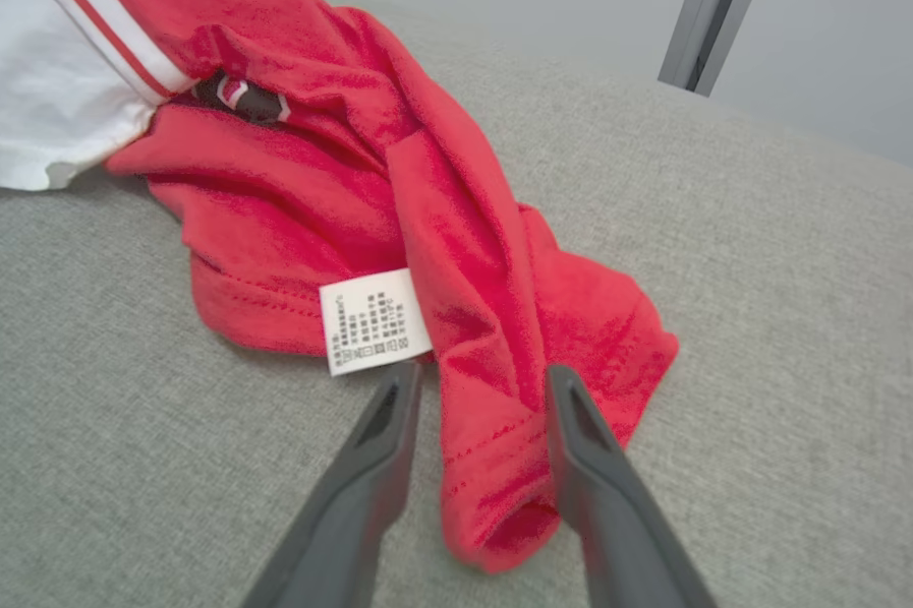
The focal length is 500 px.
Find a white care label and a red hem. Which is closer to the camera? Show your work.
White care label: pixel (373, 321), depth ≈ 13.7 cm
Red hem: pixel (490, 479), depth ≈ 11.0 cm
Comparison: 11.0 < 13.7
Closer to the camera: red hem
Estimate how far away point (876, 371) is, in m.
0.159
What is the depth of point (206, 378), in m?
0.136
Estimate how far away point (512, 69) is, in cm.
28.7
